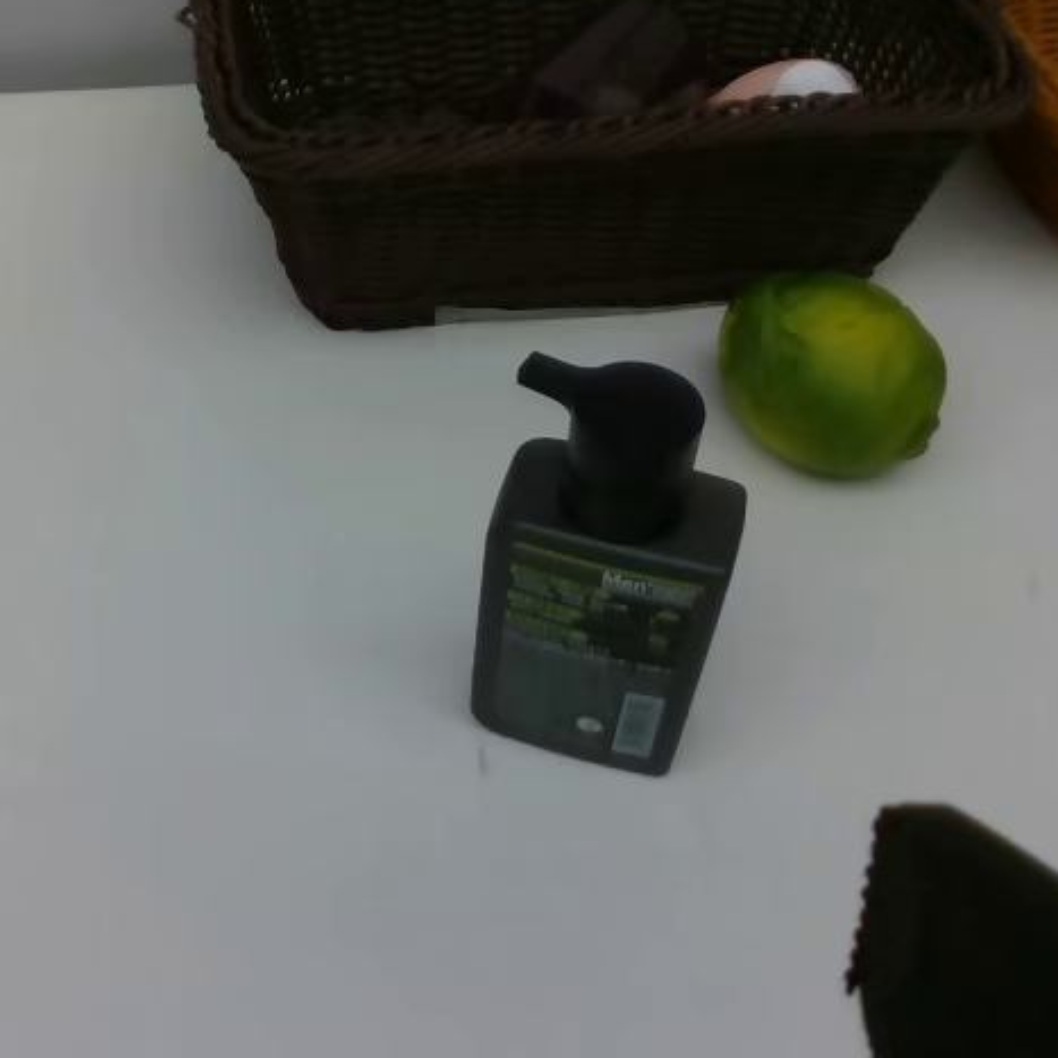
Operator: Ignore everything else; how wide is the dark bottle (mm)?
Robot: 61 mm
